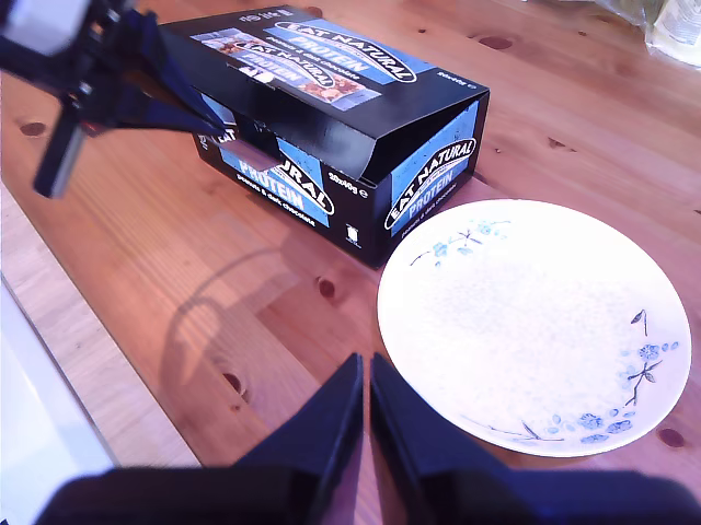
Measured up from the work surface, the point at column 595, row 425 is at 1.6 centimetres.
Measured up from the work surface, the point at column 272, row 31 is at 10.4 centimetres.
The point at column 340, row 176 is 8.5 centimetres above the work surface.
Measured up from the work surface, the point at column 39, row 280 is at 0.0 centimetres.
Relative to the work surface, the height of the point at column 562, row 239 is 2.4 centimetres.
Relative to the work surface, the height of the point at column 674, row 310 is 3.5 centimetres.
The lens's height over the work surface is 31.4 centimetres.
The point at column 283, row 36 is 10.5 centimetres above the work surface.
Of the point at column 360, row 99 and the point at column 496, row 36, the point at column 496, row 36 is lower.
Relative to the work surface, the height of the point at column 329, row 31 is 9.5 centimetres.
